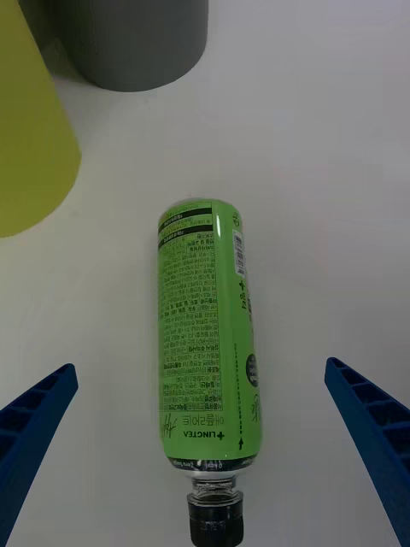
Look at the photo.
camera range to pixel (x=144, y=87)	35.1 cm
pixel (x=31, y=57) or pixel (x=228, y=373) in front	pixel (x=228, y=373)
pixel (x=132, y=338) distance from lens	25.7 cm
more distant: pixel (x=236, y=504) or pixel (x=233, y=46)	pixel (x=233, y=46)
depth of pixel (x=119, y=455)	22.8 cm
